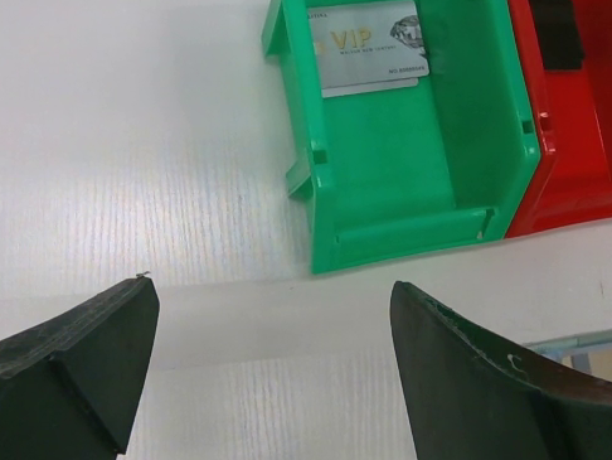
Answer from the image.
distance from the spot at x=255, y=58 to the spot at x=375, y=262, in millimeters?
I get 151 mm.
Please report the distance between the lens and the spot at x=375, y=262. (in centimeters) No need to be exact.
Depth: 32 cm.
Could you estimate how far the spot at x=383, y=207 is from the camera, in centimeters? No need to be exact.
Approximately 32 cm.
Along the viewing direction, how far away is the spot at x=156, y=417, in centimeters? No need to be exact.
It's 28 cm away.
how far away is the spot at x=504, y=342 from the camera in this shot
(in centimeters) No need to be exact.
About 10 cm.
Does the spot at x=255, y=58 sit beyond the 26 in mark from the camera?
Nope
